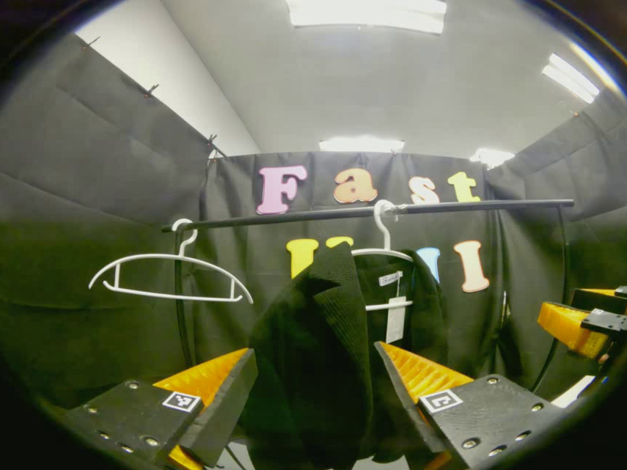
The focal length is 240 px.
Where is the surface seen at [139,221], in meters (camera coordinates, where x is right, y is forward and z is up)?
(-0.768, 0.830, 0.066)

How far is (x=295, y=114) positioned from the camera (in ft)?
8.520

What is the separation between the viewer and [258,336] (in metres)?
0.259

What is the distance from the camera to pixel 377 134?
281.7 centimetres

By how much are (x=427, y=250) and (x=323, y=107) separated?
2312 mm

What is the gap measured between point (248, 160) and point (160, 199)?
2.174 feet

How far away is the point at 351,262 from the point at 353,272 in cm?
1.9

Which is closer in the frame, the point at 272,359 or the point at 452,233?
the point at 272,359

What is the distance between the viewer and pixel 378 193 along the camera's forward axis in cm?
127.0

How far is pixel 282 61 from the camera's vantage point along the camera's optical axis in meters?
1.750

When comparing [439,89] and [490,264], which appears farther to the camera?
[439,89]

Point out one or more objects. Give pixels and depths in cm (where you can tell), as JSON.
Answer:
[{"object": "white hanger", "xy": [385, 251]}, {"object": "dark rail", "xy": [369, 210], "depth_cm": 42.2}]

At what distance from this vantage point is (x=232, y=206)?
1308 millimetres

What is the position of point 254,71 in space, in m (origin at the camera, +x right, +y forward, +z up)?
(-0.635, 1.866, 1.974)

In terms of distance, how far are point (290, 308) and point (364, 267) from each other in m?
0.175

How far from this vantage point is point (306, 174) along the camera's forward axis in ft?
4.472

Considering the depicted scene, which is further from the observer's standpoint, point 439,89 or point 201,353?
point 439,89

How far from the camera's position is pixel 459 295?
107.3cm
